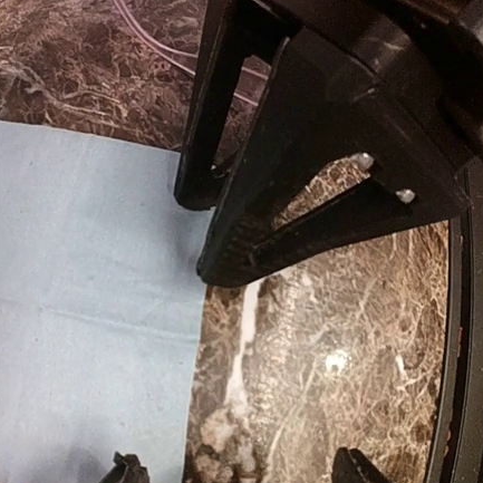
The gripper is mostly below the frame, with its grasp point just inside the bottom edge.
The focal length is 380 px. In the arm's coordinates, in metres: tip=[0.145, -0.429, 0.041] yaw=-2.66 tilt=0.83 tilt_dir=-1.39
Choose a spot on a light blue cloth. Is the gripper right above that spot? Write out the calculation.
Light blue cloth: at (46, 289)
Spot straight below the gripper: (216, 458)
Offset right in the image ≈ -0.060 m
Offset up in the image ≈ 0.055 m
Image right, in the arm's axes = (cos(yaw), sin(yaw)) = (cos(-2.66), sin(-2.66)) = (-0.886, -0.463)
Image up, in the arm's axes = (-sin(yaw), cos(yaw)) = (0.463, -0.886)
Move = offset right × image right + offset up × image up = -0.060 × (-0.886, -0.463) + 0.055 × (0.463, -0.886) = (0.079, -0.021) m
Goal = tip + move = (0.145, -0.429) + (0.079, -0.021) = (0.224, -0.450) m
Length of the move = √(0.079² + (-0.021)²) = 0.082 m
Lined up (within 0.02 m)? 0.082 ≥ 0.02, so no
